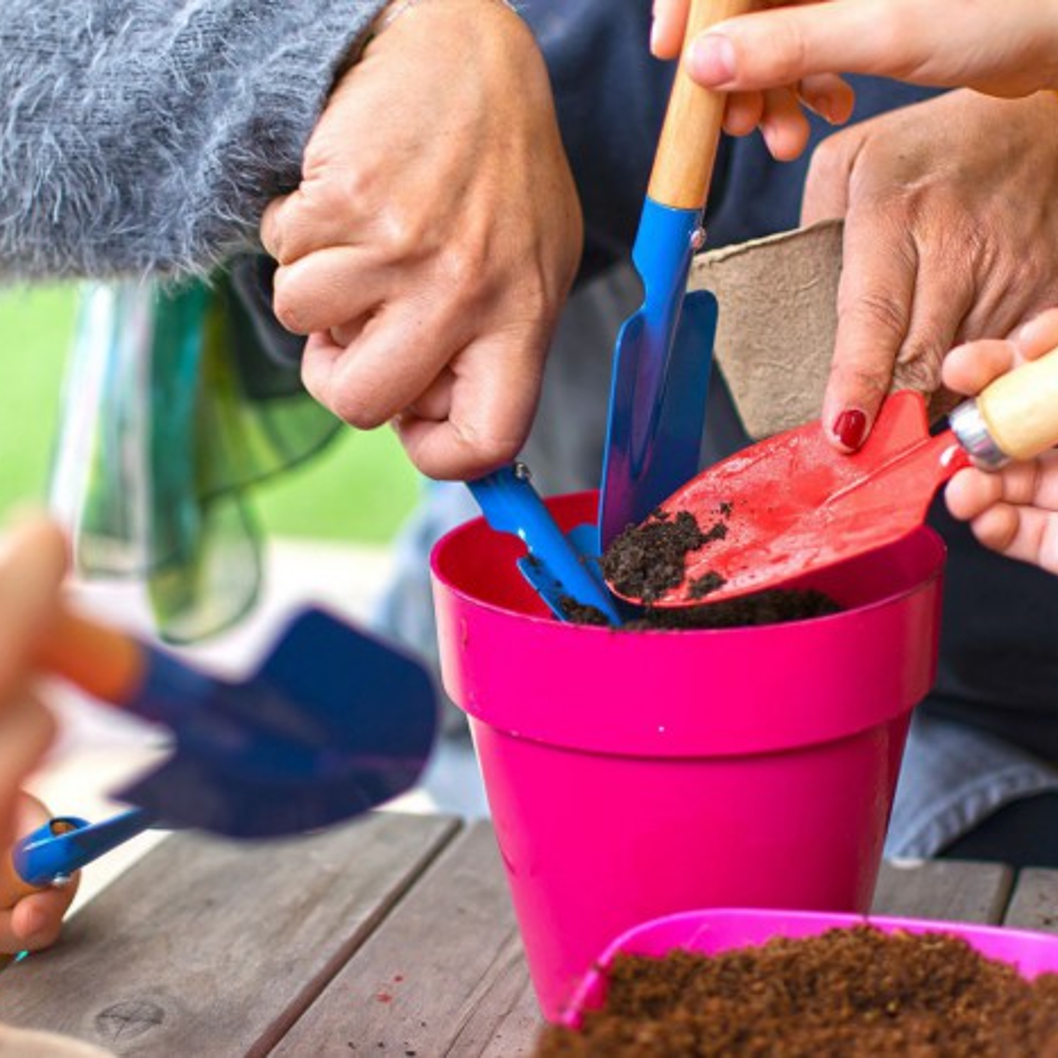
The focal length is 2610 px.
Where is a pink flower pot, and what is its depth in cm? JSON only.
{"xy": [680, 744], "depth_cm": 71.0}
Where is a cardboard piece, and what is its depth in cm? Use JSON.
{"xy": [775, 322], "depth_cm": 86.4}
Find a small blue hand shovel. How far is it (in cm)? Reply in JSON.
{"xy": [547, 544], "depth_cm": 78.3}
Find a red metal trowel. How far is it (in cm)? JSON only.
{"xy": [909, 465], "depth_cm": 74.9}
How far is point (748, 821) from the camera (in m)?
0.726
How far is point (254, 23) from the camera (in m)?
0.845
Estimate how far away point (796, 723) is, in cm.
71.2
